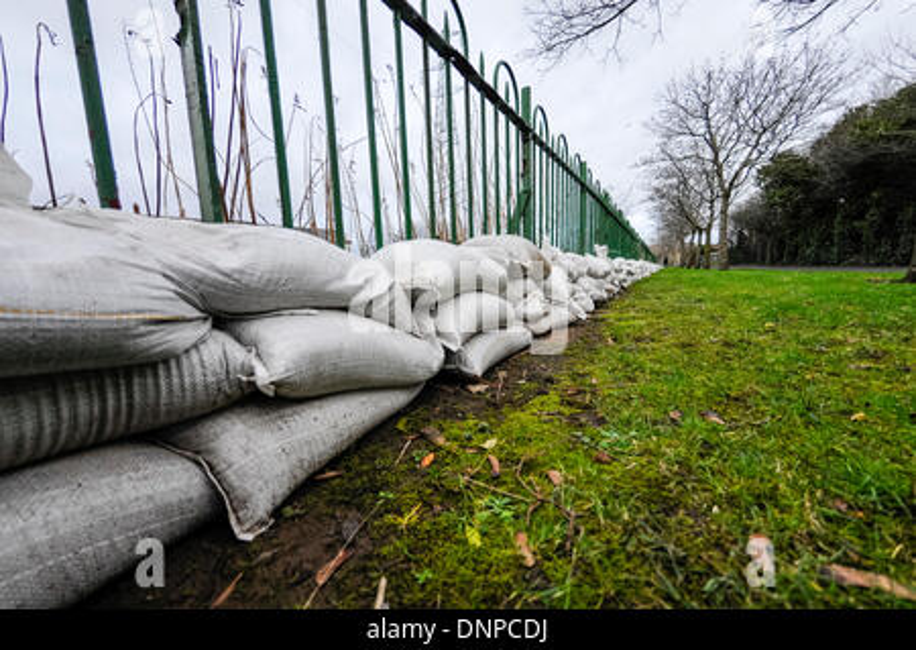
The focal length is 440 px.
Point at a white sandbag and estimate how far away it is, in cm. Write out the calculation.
Position in the image: (263, 267)
Edge pixels: (88, 214), (406, 304)
Span in pixels = sqrt((406 - 88)**2 + (304 - 214)**2) = 330 px
Physical span ~ 50.6 cm
Distance from the camera = focal length * physical span / span in pixels = 440 * 50.6 / 330 = 67.5 cm
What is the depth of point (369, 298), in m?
0.83
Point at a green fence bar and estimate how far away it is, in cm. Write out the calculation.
Position in the image: (404, 129)
Edge pixels: (397, 11), (410, 237)
Span in pixels = sqrt((410 - 397)**2 + (237 - 11)**2) = 226 px
Physical span ~ 68.8 cm
Distance from the camera = focal length * physical span / span in pixels = 440 * 68.8 / 226 = 133.9 cm
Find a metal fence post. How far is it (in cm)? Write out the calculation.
Position in the image: (526, 170)
Edge pixels: (526, 86), (526, 237)
Span in pixels = 237 - 86 = 151 px
Physical span ~ 78.4 cm
Distance from the camera = focal length * physical span / span in pixels = 440 * 78.4 / 151 = 228.5 cm
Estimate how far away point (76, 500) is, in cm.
48.2
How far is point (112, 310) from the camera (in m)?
0.49
